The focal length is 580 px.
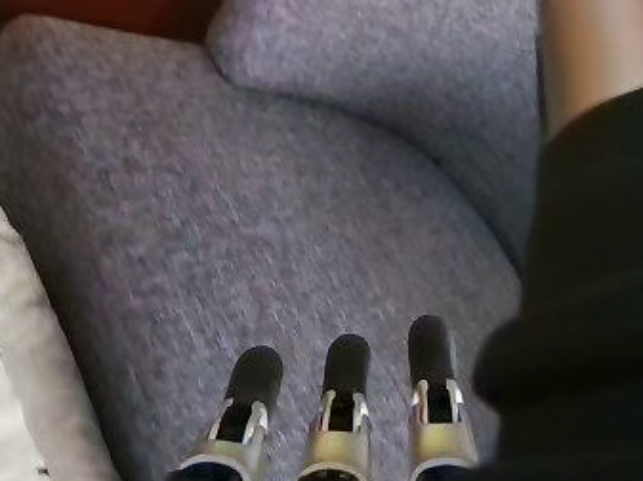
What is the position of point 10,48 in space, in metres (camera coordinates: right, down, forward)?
(-0.263, -0.165, 0.522)

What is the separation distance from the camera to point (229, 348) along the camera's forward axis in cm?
40.7

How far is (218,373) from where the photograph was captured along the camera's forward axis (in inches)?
15.69

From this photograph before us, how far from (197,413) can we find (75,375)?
0.080 m

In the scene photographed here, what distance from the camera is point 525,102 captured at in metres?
0.761

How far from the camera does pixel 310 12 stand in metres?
0.583

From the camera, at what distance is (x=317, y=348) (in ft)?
1.449

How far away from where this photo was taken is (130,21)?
3.850ft

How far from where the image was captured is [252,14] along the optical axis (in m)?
0.587

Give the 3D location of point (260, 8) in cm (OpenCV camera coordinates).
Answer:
(-6.0, -23.4, 58.3)

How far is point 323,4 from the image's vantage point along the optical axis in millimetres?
582

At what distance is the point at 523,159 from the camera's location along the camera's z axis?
80.2 centimetres

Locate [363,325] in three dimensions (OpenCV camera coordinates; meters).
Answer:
(0.036, 0.069, 0.480)
